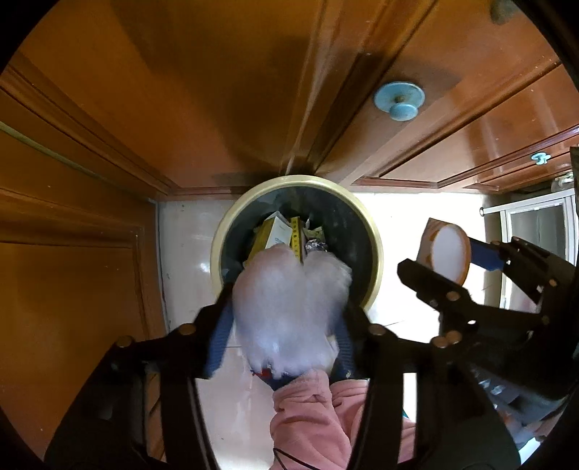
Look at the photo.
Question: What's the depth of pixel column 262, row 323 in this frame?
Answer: 112 mm

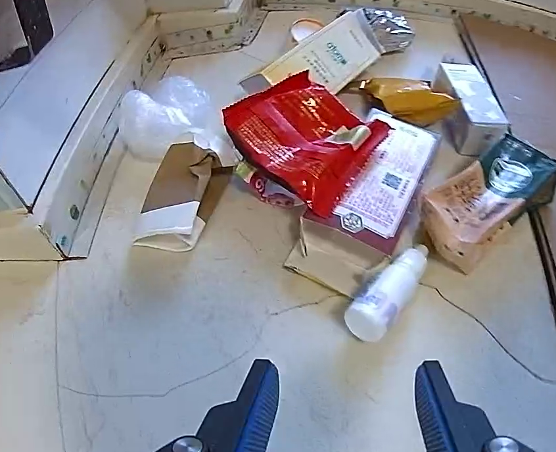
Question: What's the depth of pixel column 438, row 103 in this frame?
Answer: 311 mm

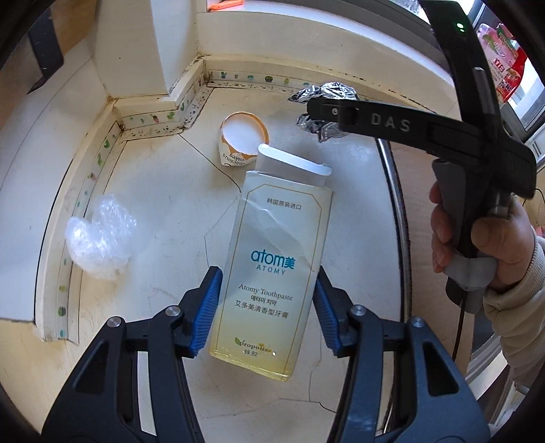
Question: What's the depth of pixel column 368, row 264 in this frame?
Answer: 204 mm

